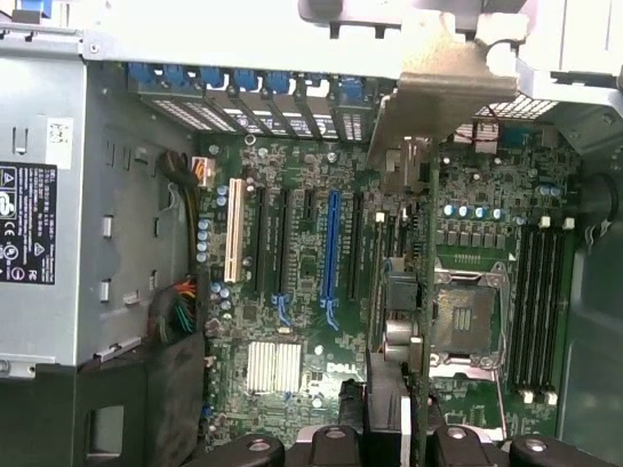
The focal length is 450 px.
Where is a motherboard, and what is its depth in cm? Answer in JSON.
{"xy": [311, 248], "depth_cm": 38.1}
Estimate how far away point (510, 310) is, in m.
0.384
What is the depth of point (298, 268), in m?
0.382
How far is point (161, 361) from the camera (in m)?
0.290
